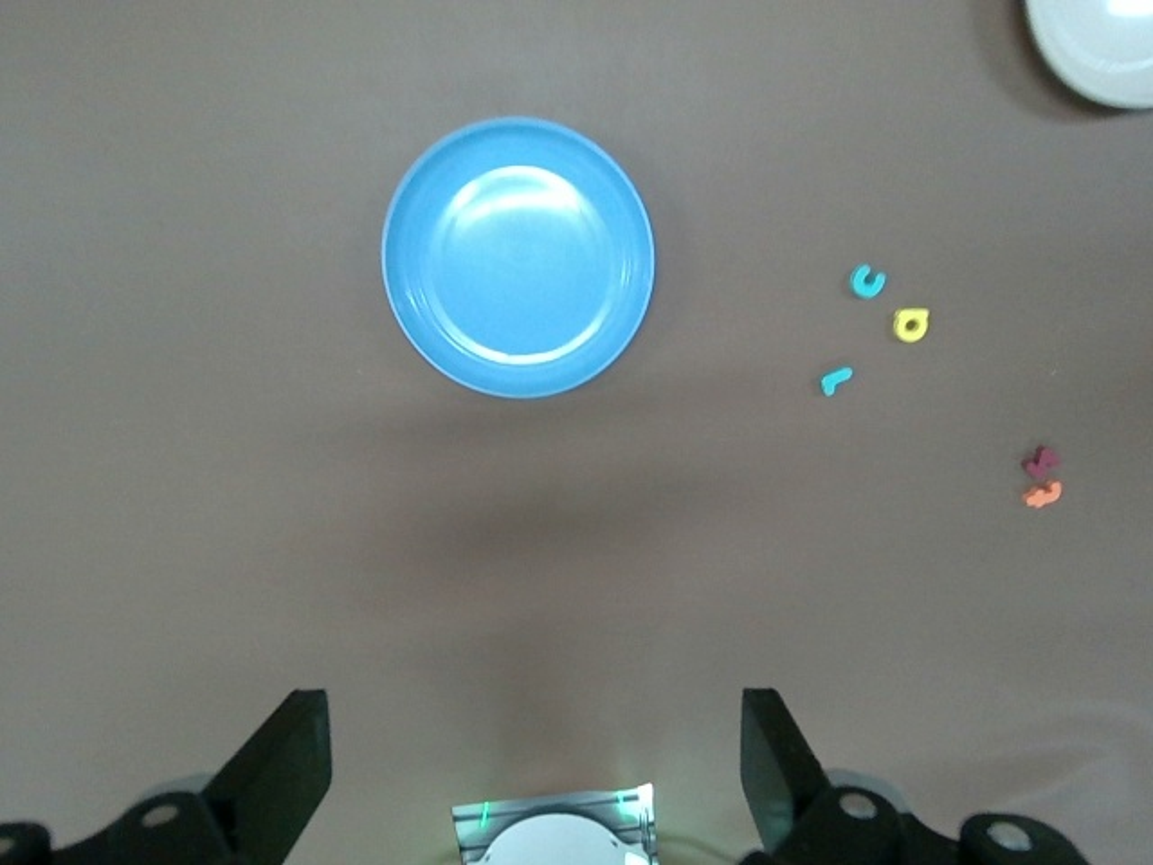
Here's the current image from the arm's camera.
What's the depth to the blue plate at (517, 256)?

Close to 0.523 metres.

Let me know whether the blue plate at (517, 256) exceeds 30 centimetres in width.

nope

